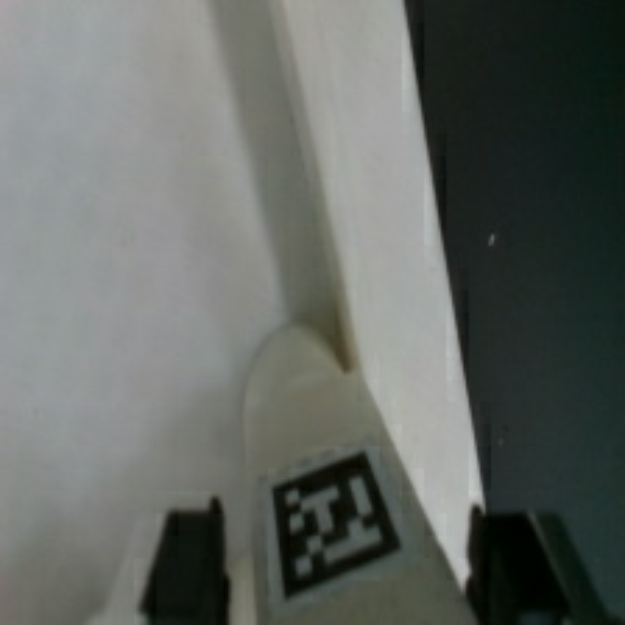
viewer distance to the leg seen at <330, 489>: 0.086 metres
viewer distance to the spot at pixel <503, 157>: 0.146 metres
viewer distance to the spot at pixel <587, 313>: 0.163 metres
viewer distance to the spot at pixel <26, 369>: 0.119 metres
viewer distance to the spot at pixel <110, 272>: 0.120 metres
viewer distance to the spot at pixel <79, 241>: 0.118 metres
